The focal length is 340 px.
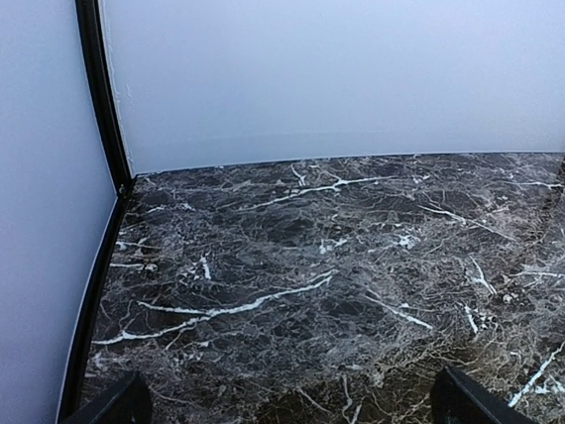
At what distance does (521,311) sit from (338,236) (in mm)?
264

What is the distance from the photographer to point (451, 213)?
494mm

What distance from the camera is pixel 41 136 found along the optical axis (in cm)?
32.4

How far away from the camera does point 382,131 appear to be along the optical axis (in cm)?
64.6

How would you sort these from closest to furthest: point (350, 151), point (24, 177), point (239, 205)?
point (24, 177), point (239, 205), point (350, 151)

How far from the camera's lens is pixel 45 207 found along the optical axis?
328 millimetres

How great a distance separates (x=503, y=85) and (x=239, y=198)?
0.630 metres

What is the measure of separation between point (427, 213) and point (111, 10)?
0.600 m

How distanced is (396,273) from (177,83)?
1.483 ft

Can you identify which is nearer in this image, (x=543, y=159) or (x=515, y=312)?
(x=515, y=312)

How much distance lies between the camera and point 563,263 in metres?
0.394

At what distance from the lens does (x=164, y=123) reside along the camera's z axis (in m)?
0.567

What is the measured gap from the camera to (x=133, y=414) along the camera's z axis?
0.080m

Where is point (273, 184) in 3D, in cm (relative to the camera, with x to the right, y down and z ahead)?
(-1.5, -4.4, 55.2)

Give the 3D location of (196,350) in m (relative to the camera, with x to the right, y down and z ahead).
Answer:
(-0.085, 0.137, 0.312)

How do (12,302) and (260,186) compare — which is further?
(260,186)

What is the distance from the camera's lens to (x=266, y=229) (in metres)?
0.463

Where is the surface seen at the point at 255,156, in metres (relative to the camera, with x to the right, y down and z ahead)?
(-0.051, -0.105, 0.634)

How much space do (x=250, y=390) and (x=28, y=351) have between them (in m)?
0.222

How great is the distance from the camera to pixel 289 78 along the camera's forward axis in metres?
0.558

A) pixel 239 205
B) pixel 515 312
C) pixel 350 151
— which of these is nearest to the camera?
pixel 515 312

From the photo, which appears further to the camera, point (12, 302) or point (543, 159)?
point (543, 159)

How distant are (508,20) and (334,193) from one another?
0.543 meters
